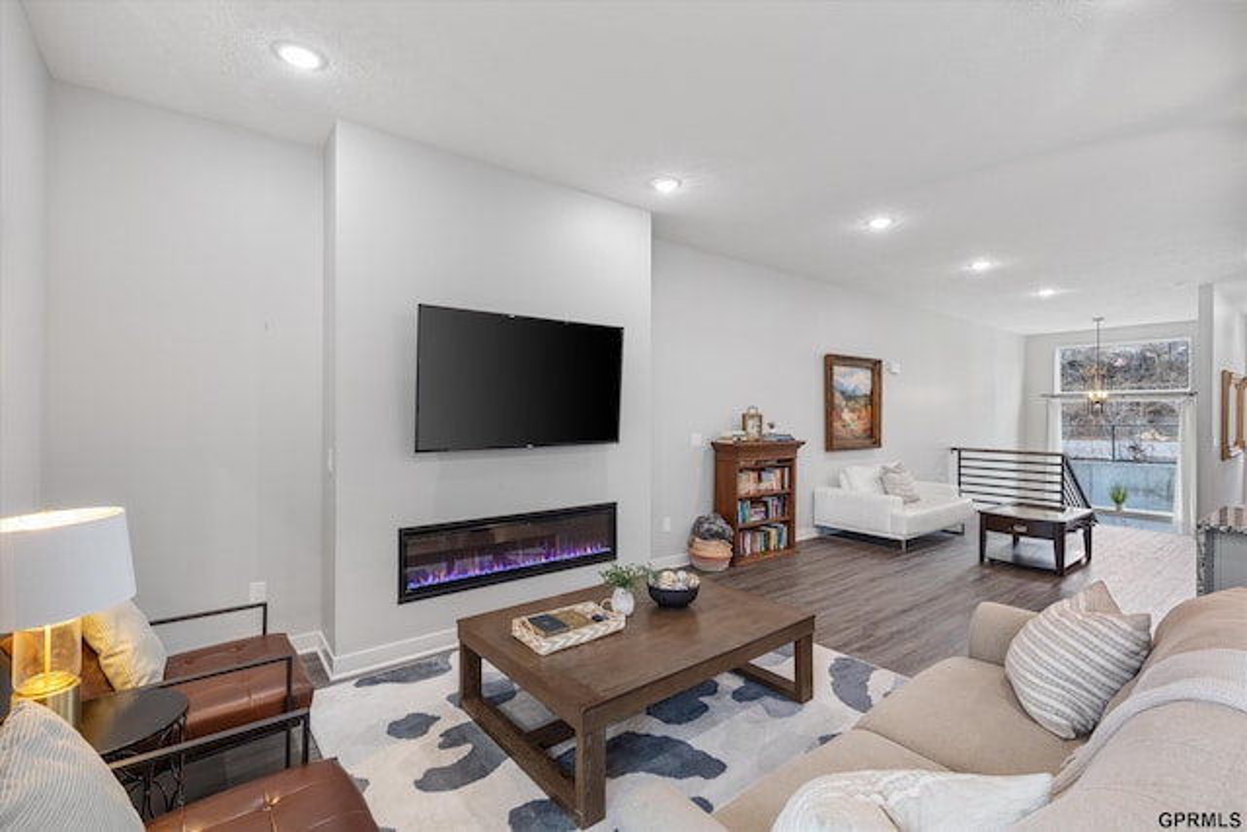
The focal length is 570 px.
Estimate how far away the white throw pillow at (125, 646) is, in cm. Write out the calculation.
Endpoints: (108, 609), (152, 684)
True size ≈ 30.0 cm
Apparent size = √((152 − 108)² + (684 − 609)²) = 87 px
Depth = focal length × true size ÷ apparent size = 570 × 30.0 ÷ 87 = 196.6 cm
